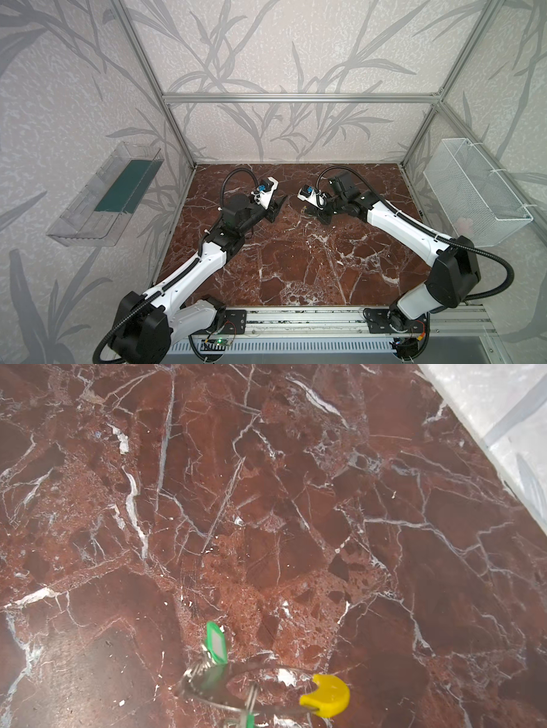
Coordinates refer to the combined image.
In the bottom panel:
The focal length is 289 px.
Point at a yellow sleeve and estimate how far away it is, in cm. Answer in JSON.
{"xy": [325, 695], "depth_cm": 27.7}
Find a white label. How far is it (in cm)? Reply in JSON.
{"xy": [216, 642], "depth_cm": 29.0}
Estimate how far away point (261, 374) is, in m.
0.435
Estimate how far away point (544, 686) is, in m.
0.295
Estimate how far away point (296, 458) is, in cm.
38.2
